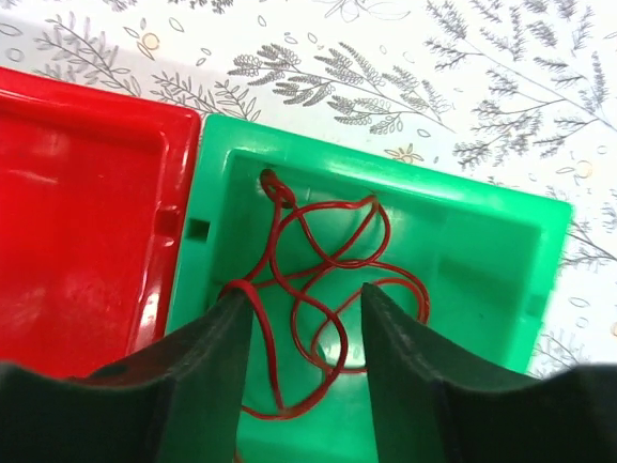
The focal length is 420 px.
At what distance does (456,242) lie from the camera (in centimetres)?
19.3

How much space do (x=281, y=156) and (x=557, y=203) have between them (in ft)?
0.293

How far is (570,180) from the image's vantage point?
21.4 cm

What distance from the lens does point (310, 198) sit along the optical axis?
0.204 metres

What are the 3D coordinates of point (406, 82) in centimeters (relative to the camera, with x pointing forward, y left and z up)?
(20.6, -4.8, 7.2)

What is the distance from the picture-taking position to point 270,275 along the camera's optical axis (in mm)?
206

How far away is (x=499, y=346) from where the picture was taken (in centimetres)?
14.1

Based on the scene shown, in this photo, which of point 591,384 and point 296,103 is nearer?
point 591,384

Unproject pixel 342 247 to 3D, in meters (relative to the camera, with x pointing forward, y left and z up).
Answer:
(0.207, -0.017, -0.008)

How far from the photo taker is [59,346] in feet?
0.670

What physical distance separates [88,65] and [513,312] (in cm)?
20.9

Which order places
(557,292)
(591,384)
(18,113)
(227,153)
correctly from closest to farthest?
1. (591,384)
2. (227,153)
3. (18,113)
4. (557,292)

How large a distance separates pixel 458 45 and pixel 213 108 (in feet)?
0.404

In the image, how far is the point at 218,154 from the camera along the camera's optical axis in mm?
125

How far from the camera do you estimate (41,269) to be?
201 millimetres

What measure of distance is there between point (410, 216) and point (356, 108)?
0.193ft

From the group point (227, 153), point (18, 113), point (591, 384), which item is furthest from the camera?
point (18, 113)

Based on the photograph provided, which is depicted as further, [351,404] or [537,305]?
[351,404]

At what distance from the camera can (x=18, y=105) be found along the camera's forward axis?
125 mm

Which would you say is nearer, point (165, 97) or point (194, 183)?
point (194, 183)

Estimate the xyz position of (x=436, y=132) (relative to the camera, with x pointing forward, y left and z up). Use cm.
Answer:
(20.8, -6.4, 4.9)

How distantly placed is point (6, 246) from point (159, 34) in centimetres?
12.4

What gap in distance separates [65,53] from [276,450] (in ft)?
0.720
